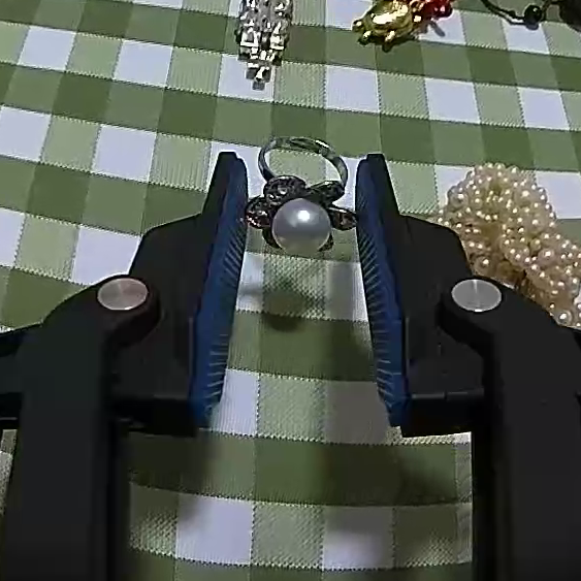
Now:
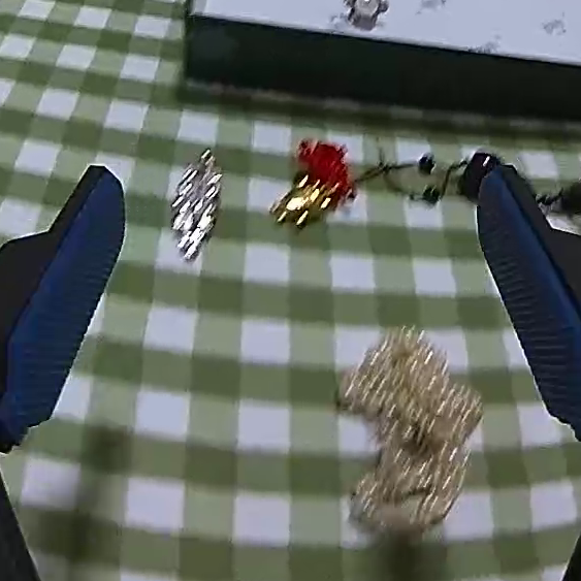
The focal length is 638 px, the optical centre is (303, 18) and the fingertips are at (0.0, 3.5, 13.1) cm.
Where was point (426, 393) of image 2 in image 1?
[525, 236]
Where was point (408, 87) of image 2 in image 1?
out of view
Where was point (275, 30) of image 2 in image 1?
out of view
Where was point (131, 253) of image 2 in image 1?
[187, 80]
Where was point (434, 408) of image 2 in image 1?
[537, 255]
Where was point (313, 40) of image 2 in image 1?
out of view
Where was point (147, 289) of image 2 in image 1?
[207, 120]
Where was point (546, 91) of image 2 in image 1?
out of view
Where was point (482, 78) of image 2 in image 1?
out of view
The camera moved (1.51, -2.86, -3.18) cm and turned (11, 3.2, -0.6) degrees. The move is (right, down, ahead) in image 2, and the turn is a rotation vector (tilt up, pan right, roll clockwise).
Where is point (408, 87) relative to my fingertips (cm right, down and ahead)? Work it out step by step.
Match in image 1: out of view, so can't triangulate
Depth ≈ 26.3 cm
Right of the camera = (x - centre x) * depth / focal length = (408 - 303) * 26.3 / 638 = 4.3 cm
Down from the camera = (y - centre y) * depth / focal length = (87 - 18) * 26.3 / 638 = 2.8 cm
Offset = (right, down, depth) - fingertips = (4.3, 2.8, 26.3) - (0.0, 3.5, 13.1) = (4.3, -0.7, 13.2) cm
Is that point where the fingertips would close? no
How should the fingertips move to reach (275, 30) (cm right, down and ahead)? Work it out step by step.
Match in image 1: out of view, so can't triangulate
Depth ≈ 24.3 cm
Right of the camera = (x - centre x) * depth / focal length = (275 - 303) * 24.3 / 638 = -1.1 cm
Down from the camera = (y - centre y) * depth / focal length = (30 - 18) * 24.3 / 638 = 0.5 cm
Offset = (right, down, depth) - fingertips = (-1.1, 0.5, 24.3) - (0.0, 3.5, 13.1) = (-1.1, -3.0, 11.2) cm
Is that point where the fingertips would close? no
